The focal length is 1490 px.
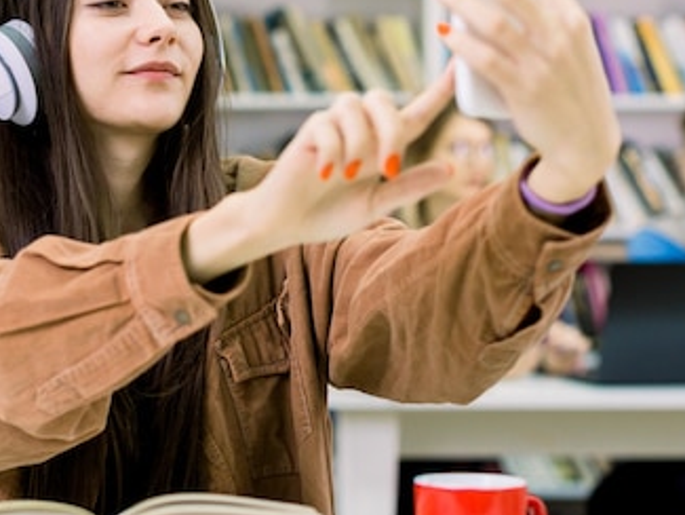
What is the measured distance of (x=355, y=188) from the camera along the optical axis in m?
1.03

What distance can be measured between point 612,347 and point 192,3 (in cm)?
130

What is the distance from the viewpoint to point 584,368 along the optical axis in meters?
2.83

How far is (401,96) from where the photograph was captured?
4.19 meters

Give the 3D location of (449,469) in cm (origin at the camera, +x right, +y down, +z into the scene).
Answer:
(20, 40, 283)

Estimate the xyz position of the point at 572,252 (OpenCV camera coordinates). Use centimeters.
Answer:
(16, 0, 107)

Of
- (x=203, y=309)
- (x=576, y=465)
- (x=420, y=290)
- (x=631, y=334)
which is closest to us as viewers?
(x=203, y=309)

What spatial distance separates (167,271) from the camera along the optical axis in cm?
98

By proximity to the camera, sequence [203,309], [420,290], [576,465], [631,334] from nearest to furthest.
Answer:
1. [203,309]
2. [420,290]
3. [631,334]
4. [576,465]

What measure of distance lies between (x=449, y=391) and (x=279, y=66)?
2933 millimetres

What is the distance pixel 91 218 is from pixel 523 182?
1.45 ft

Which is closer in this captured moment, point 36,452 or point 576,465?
point 36,452

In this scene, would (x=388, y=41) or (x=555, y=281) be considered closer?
(x=555, y=281)

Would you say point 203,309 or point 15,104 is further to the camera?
point 15,104

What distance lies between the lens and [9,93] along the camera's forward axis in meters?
1.31

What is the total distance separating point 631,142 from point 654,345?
6.06ft

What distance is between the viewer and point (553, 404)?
8.13ft

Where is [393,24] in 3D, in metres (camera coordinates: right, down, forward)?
(0.14, -0.64, 4.11)

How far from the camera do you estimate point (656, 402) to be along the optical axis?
246 centimetres

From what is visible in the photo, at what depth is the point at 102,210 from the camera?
4.61ft

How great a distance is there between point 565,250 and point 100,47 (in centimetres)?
49

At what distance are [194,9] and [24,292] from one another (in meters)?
0.49

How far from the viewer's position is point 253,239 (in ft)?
3.20
